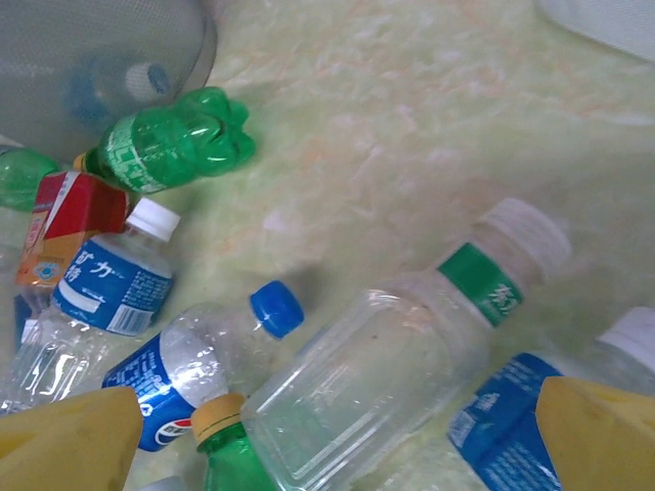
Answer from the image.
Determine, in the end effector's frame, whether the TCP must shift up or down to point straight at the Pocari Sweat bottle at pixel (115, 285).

Down.

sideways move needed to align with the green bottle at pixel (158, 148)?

12.2 cm to the left.

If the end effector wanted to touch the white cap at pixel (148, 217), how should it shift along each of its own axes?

12.6 cm to the left, then 2.4 cm down, then 18.5 cm forward.

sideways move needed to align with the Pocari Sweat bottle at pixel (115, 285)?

13.8 cm to the left.

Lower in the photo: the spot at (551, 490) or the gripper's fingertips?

The spot at (551, 490).

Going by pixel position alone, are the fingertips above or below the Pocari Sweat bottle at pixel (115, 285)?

Below.

